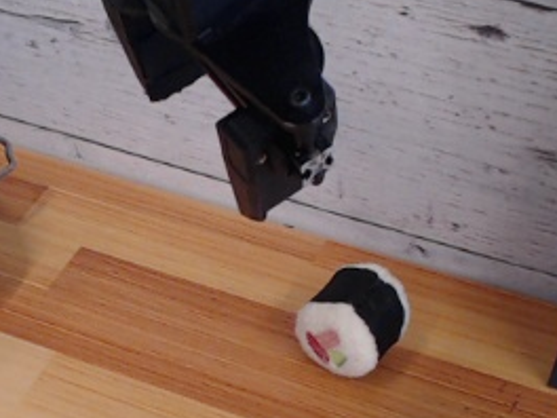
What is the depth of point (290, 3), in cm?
32.5
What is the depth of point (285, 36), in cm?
32.1
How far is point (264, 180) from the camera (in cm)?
34.3
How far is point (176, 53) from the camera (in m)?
0.39
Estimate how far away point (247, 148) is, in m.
0.33
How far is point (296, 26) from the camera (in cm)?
32.2
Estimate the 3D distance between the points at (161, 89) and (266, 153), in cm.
7.8
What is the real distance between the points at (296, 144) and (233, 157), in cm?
2.2
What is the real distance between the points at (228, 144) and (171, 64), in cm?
6.6
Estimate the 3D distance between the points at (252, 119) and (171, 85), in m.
0.08
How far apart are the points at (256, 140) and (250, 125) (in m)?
0.005
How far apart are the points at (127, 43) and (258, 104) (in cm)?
7.4
